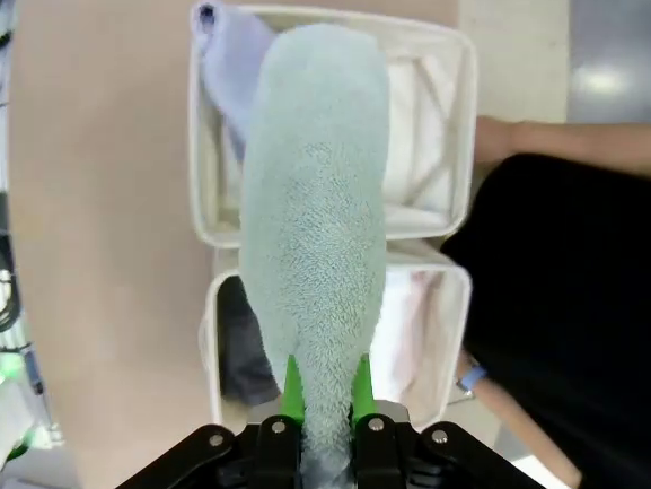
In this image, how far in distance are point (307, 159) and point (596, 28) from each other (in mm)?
2098

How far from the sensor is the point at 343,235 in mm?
152

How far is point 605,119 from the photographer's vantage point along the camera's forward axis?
159.9 centimetres

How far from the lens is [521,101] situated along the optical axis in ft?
4.834

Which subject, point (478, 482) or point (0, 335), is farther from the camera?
point (0, 335)

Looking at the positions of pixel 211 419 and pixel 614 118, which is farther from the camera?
pixel 614 118

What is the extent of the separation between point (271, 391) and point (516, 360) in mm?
313

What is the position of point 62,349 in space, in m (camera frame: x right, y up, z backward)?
(-0.379, -0.147, -0.489)

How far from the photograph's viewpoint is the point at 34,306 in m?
0.464

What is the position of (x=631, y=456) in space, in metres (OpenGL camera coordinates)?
(0.302, -0.207, -0.280)

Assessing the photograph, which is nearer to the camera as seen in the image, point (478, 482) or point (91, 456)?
point (478, 482)

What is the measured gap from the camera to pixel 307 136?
0.173 meters

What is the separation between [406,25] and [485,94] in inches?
49.69

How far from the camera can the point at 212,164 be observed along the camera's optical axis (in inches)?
15.02

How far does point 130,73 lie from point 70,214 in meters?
0.189

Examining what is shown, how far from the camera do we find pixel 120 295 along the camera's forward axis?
1.607 ft

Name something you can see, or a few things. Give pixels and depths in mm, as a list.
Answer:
- pale teal cone towel (315, 228): 151 mm
- dark grey roll (243, 347): 459 mm
- lavender-blue cone towel (229, 64): 285 mm

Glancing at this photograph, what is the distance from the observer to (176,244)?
489 mm
